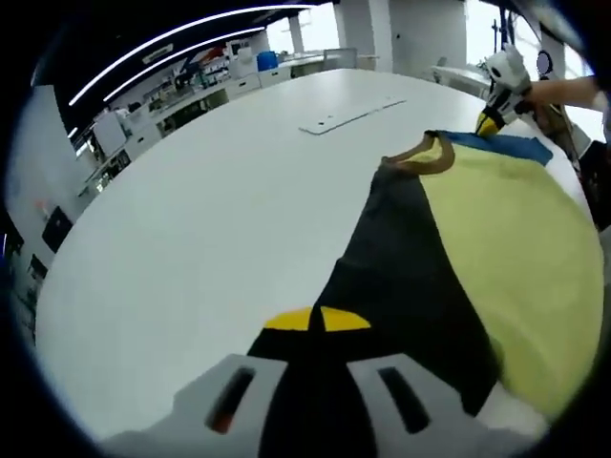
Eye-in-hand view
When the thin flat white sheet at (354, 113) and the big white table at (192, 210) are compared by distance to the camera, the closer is the big white table.
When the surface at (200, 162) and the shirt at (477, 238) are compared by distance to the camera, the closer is the shirt at (477, 238).
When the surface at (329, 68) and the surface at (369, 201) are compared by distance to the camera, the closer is the surface at (369, 201).
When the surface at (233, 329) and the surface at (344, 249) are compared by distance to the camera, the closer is the surface at (233, 329).
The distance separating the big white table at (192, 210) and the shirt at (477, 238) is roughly 314 mm.
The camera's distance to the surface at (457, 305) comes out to 104 mm.
